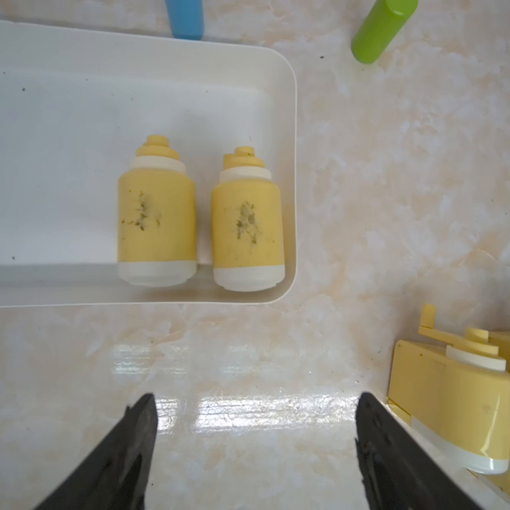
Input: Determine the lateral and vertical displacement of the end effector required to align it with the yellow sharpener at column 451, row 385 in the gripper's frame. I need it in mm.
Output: 134 mm to the right, 81 mm down
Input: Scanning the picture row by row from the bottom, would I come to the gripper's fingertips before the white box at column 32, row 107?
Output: yes
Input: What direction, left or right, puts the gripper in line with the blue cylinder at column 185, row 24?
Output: left
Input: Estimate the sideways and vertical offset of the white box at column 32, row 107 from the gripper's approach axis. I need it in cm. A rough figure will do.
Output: 19 cm to the left, 8 cm up
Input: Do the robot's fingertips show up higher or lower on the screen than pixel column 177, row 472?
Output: higher
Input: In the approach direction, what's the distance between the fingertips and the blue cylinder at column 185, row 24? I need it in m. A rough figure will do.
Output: around 0.23 m
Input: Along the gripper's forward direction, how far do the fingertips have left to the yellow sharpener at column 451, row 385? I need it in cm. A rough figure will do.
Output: around 7 cm
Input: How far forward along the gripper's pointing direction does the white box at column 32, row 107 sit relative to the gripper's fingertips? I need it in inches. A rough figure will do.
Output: around 8 in
